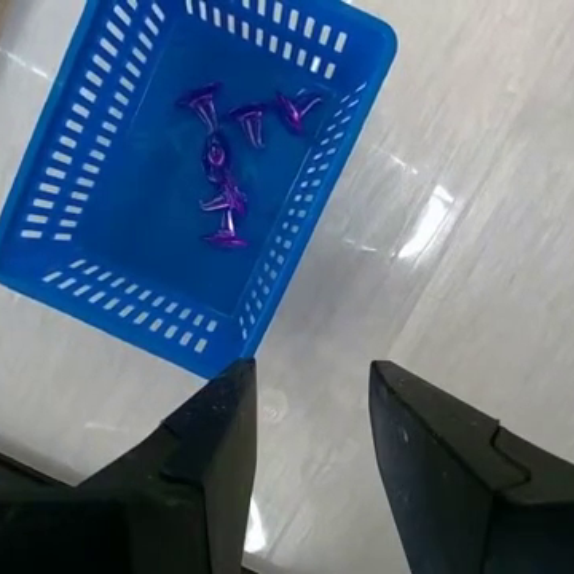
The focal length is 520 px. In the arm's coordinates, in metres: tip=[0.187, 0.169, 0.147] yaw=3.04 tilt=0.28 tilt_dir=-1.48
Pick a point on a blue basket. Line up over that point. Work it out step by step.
Blue basket: at (72, 239)
Going straight down, the gripper lands at: (305, 308)
Offset right in the picture: about -0.111 m
Offset up in the picture: about 0.034 m
Picture right, in the arm's axes = (cos(yaw), sin(yaw)) = (cos(3.04), sin(3.04)) = (-0.995, 0.101)
Picture up, in the arm's axes = (-sin(yaw), cos(yaw)) = (-0.101, -0.995)
Move = offset right * picture right + offset up * picture up = -0.111 * (-0.995, 0.101) + 0.034 * (-0.101, -0.995) = (0.107, -0.045) m
Target = tip + move = (0.187, 0.169) + (0.107, -0.045) = (0.294, 0.124) m
Distance to move = sqrt(0.107^2 + (-0.045)^2) = 0.116 m
Lined up before the move (within 0.02 m)? 0.116 >= 0.02, so no
